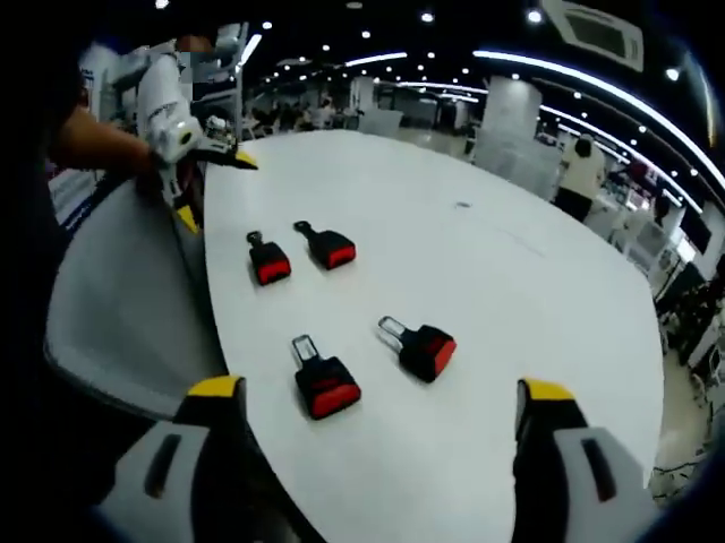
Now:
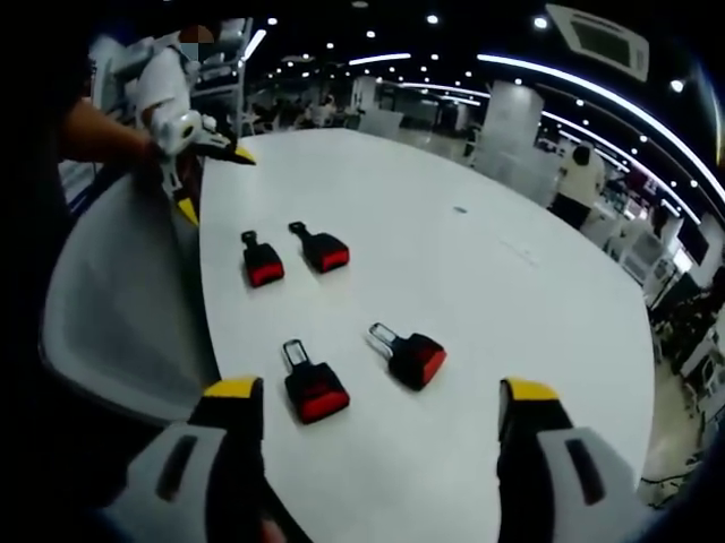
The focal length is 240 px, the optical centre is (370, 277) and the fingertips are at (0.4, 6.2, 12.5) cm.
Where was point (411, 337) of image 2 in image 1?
[421, 329]
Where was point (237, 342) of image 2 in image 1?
[246, 339]
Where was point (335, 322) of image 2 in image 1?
[344, 317]
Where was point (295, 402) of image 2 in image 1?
[305, 396]
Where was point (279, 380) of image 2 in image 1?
[289, 375]
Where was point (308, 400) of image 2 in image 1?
[318, 395]
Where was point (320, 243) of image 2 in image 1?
[325, 241]
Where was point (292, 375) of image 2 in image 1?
[302, 369]
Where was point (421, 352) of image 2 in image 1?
[432, 343]
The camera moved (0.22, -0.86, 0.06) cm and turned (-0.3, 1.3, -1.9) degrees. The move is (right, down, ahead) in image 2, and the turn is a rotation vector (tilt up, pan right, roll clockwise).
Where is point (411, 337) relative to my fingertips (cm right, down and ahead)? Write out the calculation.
In image 1: (421, 329)
Lens distortion: small
With the camera's turn undone = (421, 329) rotated by (0.3, -1.3, 1.9) degrees = (414, 329)
Parallax in y = 329 − 337 = -8 px, too small to triangulate
Depth by eye ≈ 24.5 cm
Right of the camera ≈ 4.3 cm
Down from the camera ≈ 6.4 cm
From the fingertips = (right, down, depth) − fingertips = (4.3, 6.4, 24.5) − (0.4, 6.2, 12.5) = (3.9, 0.2, 12.0) cm
Would closing now pinch that exact spot? no
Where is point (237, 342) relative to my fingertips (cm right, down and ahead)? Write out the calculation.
In image 1: (246, 339)
Lens distortion: too large to triangulate
Depth by eye ≈ 23.5 cm
Right of the camera ≈ -15.1 cm
Down from the camera ≈ 7.4 cm
From the fingertips = (right, down, depth) − fingertips = (-15.1, 7.4, 23.5) − (0.4, 6.2, 12.5) = (-15.5, 1.2, 11.0) cm
Would closing now pinch that exact spot? no
